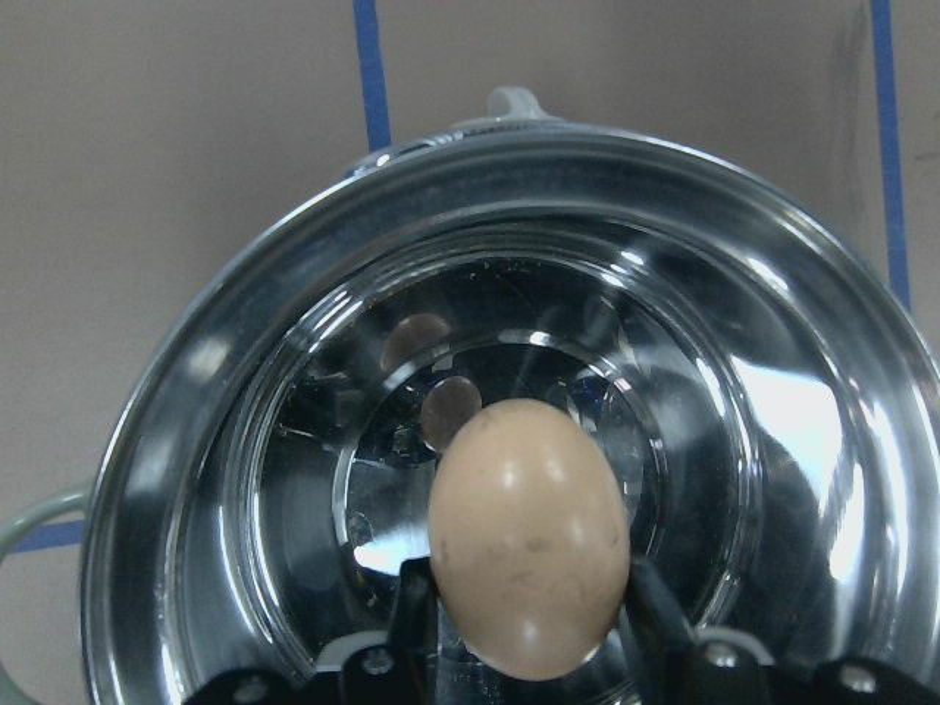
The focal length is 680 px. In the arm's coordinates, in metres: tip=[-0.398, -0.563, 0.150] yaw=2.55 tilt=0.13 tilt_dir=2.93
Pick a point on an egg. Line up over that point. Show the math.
Egg: at (526, 514)
Where the gripper would land: (526, 598)
Gap right in the image ≈ -0.004 m
Gap up in the image ≈ 0.025 m
Image right, in the arm's axes = (cos(yaw), sin(yaw)) = (cos(2.55), sin(2.55)) = (-0.830, 0.558)
Image up, in the arm's axes = (-sin(yaw), cos(yaw)) = (-0.558, -0.830)
Move = gap right · image right + gap up · image up = -0.004 · (-0.830, 0.558) + 0.025 · (-0.558, -0.830) = (-0.011, -0.023) m
Target = tip + move = (-0.398, -0.563) + (-0.011, -0.023) = (-0.409, -0.586) m
Distance to move = √((-0.011)² + (-0.023)²) = 0.025 m
Lined up to begin with (within 0.02 m)? 0.025 ≥ 0.02, so no
